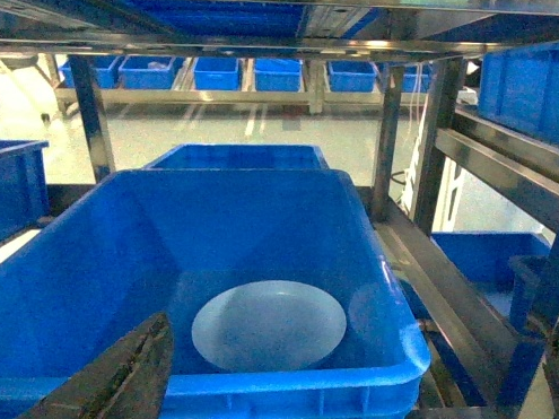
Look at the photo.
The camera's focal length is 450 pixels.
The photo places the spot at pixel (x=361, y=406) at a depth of 255 millimetres.
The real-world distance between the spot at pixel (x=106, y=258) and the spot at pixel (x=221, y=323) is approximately 168 millimetres.
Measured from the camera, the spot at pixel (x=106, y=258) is 592 millimetres away.
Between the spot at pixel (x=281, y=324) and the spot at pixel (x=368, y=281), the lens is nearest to the spot at pixel (x=368, y=281).
